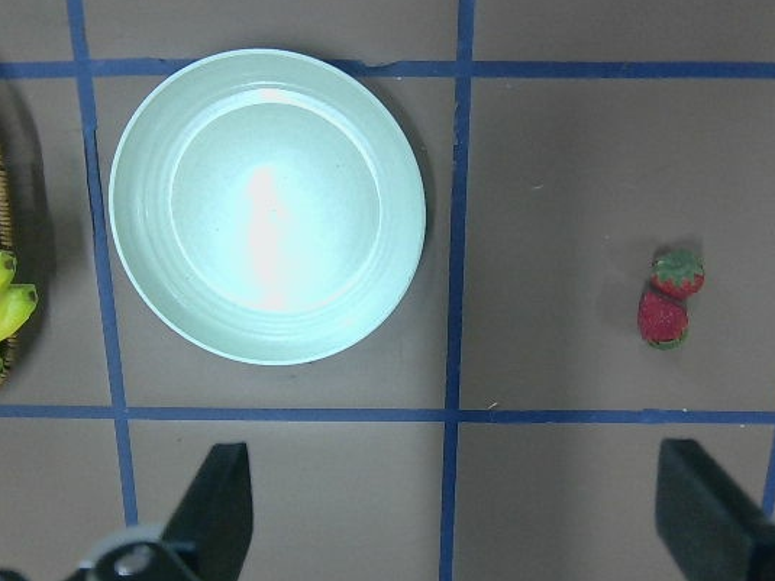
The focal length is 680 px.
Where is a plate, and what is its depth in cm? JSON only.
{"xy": [268, 194], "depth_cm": 43.9}
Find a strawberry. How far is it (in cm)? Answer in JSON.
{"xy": [677, 277], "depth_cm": 43.2}
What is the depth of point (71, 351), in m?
0.476
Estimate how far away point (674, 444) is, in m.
0.139
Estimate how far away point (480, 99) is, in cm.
42.7
